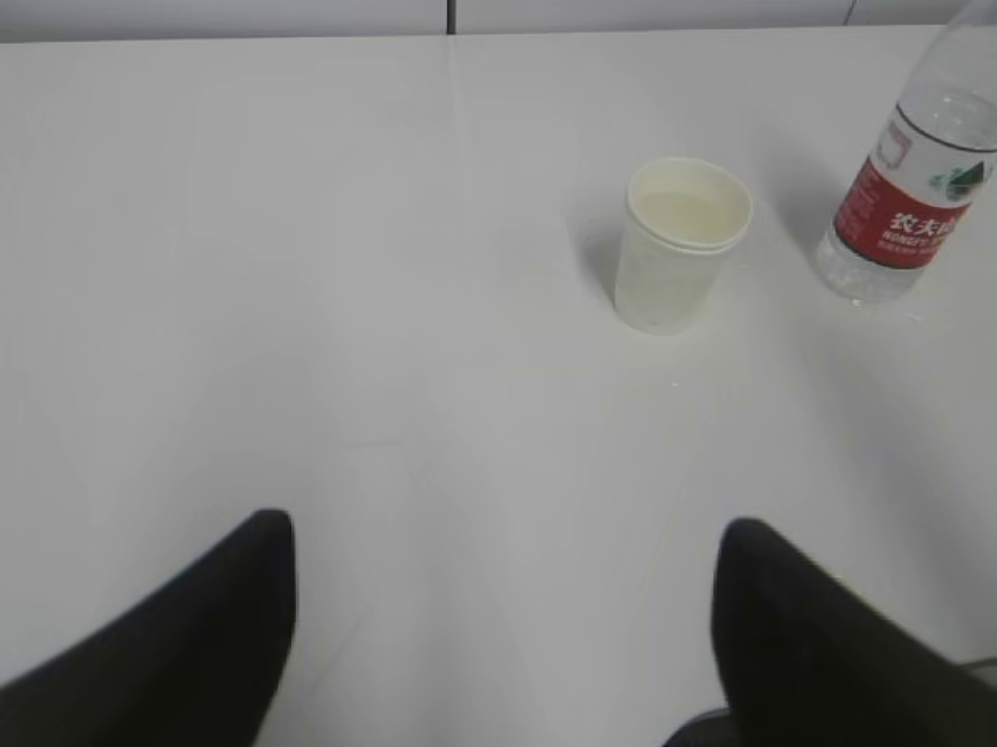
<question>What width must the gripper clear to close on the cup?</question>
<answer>around 0.058m</answer>
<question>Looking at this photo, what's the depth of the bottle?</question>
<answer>around 0.409m</answer>
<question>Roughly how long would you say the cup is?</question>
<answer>around 0.106m</answer>
